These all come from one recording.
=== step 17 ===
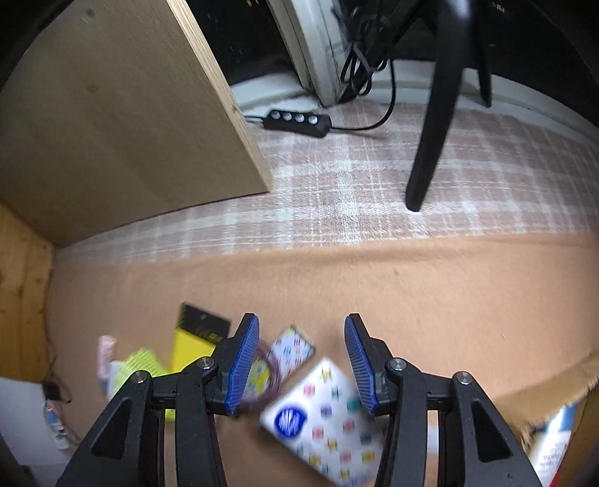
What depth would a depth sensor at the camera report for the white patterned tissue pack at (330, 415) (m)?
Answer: roughly 0.100 meters
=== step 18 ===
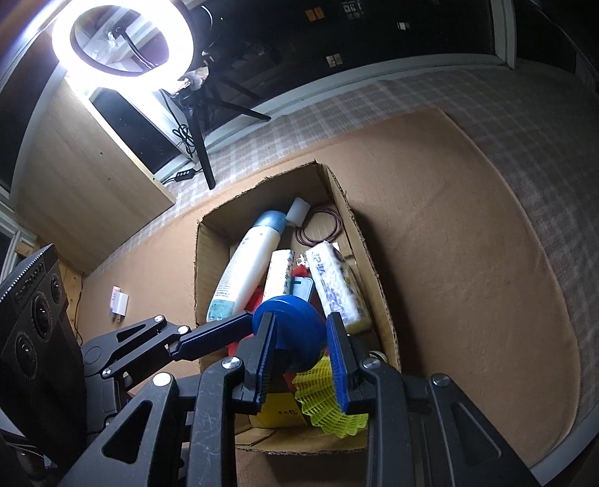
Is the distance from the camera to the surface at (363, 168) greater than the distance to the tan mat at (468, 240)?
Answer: yes
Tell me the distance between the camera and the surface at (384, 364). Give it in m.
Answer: roughly 0.077 meters
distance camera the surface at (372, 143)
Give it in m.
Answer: roughly 0.293 meters
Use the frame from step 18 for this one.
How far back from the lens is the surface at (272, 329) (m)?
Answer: roughly 0.106 meters
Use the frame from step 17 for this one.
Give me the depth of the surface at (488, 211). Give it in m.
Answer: roughly 0.134 meters
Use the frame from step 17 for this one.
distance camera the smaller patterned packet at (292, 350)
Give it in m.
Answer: roughly 0.136 meters
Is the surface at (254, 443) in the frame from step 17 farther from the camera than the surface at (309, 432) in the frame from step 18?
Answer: no
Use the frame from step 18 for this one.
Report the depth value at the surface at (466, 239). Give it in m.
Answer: roughly 0.199 meters
